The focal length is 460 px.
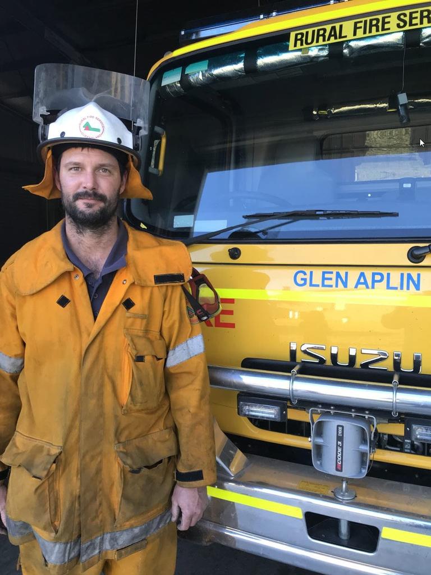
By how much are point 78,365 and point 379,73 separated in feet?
6.04

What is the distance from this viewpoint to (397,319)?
1.76m

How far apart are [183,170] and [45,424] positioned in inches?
58.0

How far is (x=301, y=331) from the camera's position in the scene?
1899 mm

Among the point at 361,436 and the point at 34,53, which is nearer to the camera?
the point at 361,436

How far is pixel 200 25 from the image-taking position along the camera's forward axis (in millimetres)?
2357

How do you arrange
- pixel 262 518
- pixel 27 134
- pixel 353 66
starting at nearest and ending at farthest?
pixel 262 518
pixel 353 66
pixel 27 134

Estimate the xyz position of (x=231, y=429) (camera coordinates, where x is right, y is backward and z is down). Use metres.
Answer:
(0.07, -2.09, 0.65)

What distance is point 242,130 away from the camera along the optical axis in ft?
7.81

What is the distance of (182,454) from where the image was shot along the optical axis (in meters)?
1.65

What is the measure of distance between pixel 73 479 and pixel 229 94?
190cm

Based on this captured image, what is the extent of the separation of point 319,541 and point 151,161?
192 cm

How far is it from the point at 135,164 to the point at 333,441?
1.31 meters

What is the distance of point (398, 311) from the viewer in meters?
1.76

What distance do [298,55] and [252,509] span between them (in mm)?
1931

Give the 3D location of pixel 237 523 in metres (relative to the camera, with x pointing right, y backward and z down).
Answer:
(0.09, -1.77, 0.91)

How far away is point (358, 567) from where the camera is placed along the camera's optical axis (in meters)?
1.58

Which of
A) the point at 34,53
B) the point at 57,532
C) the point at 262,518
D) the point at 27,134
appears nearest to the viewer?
the point at 57,532

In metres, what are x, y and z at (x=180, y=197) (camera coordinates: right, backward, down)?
(-0.18, -2.38, -0.47)

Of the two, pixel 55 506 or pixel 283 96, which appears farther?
pixel 283 96

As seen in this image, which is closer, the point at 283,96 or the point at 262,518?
the point at 262,518

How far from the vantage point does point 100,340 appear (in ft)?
4.84

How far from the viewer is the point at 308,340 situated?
1.89 meters
